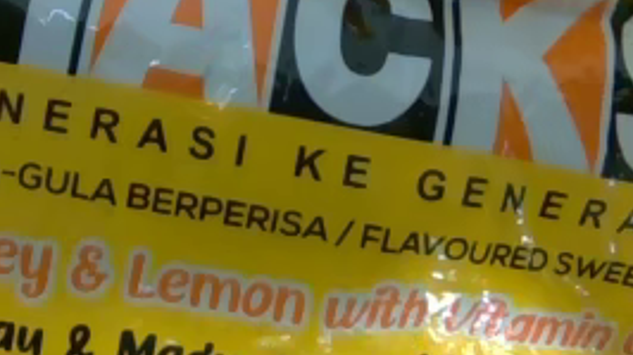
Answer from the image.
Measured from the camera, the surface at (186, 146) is 7.6 centimeters away.
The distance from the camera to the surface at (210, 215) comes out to 7.8 centimeters.
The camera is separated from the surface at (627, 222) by 8.6 centimeters.
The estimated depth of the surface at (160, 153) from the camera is 7.6 centimeters.
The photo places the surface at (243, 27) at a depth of 7.5 centimeters.
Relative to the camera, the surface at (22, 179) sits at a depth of 7.5 centimeters.
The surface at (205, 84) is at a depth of 7.5 centimeters.
